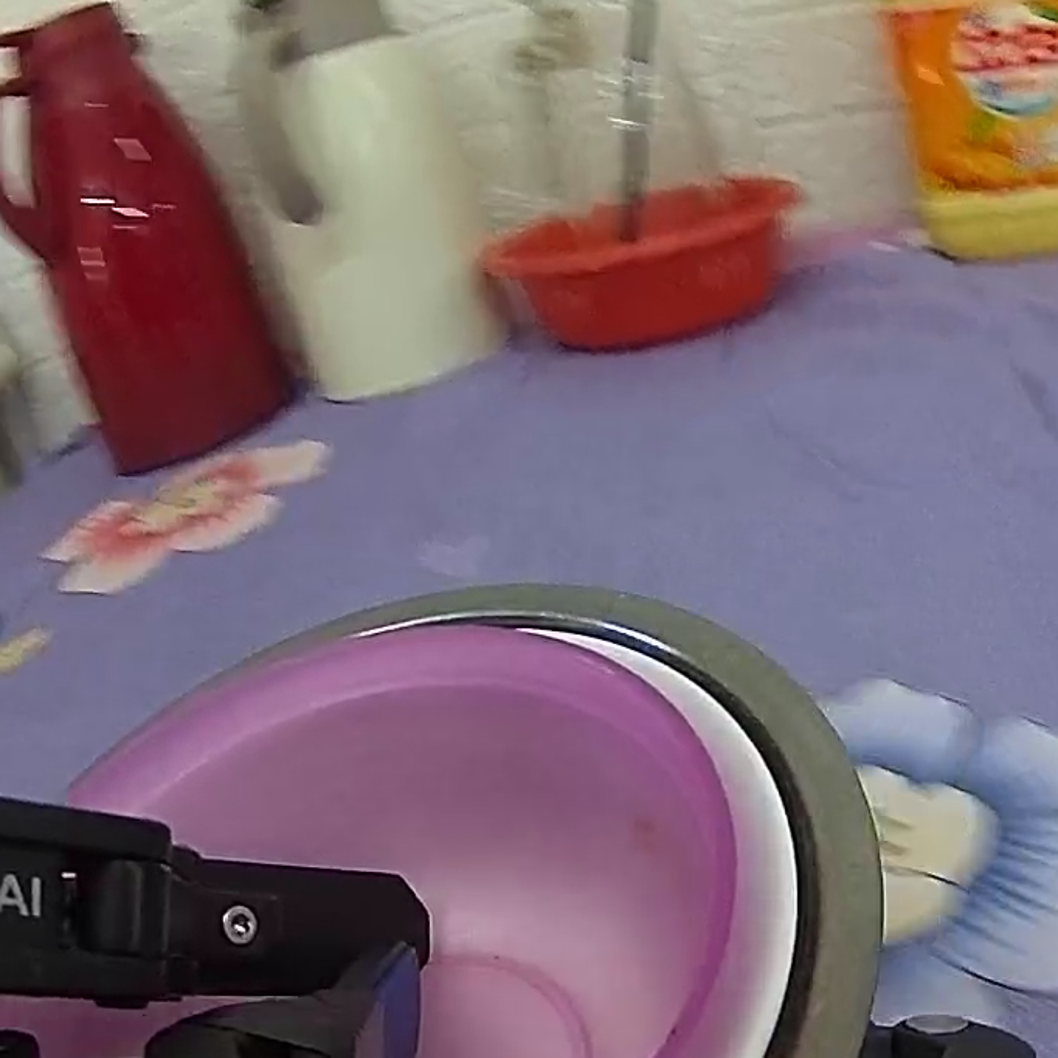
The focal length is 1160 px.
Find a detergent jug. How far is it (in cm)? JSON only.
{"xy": [1007, 13], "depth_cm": 52.1}
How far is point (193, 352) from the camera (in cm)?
65.0
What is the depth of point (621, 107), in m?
0.567
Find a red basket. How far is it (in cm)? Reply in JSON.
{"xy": [706, 258], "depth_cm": 56.3}
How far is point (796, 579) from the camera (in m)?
0.359
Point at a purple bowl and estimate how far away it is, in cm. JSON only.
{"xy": [542, 798], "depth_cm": 14.2}
